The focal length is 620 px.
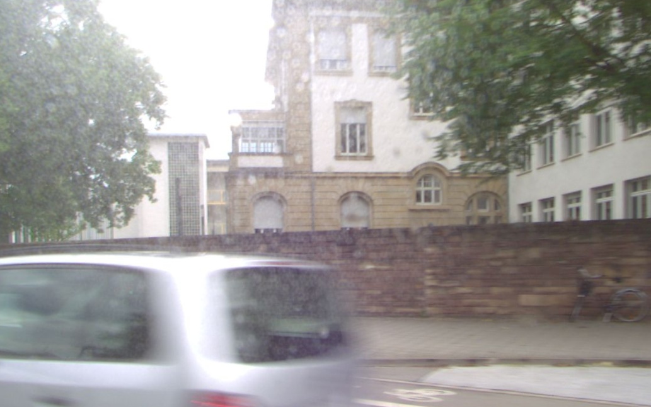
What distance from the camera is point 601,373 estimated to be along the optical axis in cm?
928

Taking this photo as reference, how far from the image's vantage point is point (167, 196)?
5677 centimetres

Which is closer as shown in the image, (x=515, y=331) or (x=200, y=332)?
(x=200, y=332)

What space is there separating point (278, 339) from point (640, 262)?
45.3 feet

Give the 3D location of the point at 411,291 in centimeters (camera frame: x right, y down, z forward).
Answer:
(219, 218, 1586)

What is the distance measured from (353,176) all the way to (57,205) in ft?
49.2

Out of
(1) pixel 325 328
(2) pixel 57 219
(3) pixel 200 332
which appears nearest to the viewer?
(3) pixel 200 332

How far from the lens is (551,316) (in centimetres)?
1465

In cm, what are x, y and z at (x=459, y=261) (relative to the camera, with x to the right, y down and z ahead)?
(331, 140, 1549)

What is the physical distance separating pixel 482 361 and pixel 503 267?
217 inches

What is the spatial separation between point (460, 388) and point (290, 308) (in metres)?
6.57

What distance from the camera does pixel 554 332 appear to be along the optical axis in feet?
41.8

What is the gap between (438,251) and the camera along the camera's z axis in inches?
617

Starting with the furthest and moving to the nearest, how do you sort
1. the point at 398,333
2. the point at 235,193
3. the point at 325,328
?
the point at 235,193
the point at 325,328
the point at 398,333

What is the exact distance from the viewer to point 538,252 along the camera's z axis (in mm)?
14859

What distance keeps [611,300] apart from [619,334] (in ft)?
6.64

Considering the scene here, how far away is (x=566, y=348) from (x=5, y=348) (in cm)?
975

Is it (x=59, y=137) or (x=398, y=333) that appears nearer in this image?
(x=398, y=333)

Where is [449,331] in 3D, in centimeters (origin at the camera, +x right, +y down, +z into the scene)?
(267, 265, 1329)

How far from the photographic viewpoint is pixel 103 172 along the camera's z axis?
89.3 ft

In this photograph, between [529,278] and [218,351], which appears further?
[529,278]

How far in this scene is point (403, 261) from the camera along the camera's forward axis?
1599cm

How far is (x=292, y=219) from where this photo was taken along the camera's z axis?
108ft
